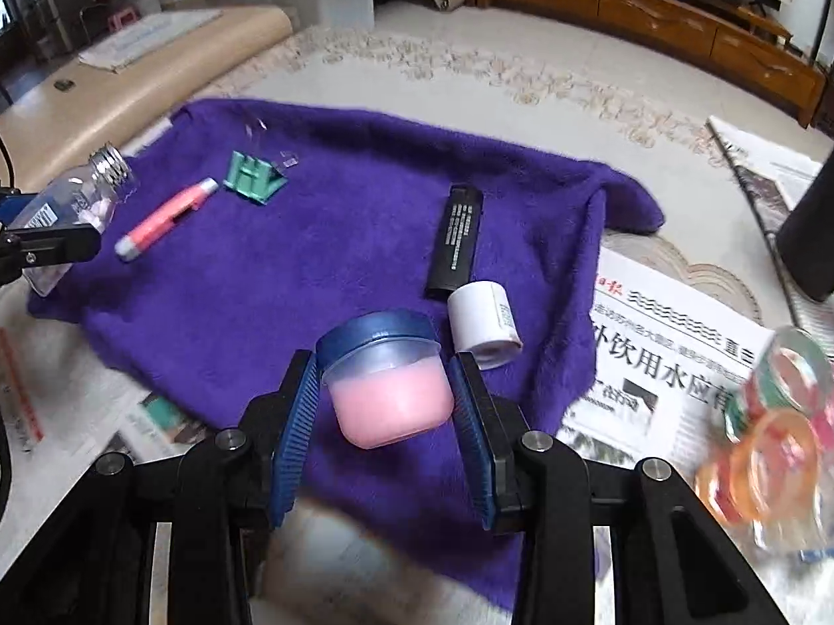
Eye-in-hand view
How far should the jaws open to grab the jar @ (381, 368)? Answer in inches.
1.3 inches
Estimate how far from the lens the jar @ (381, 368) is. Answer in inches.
4.3 inches
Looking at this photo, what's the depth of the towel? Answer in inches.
8.4 inches
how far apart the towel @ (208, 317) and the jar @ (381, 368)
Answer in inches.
5.6 inches
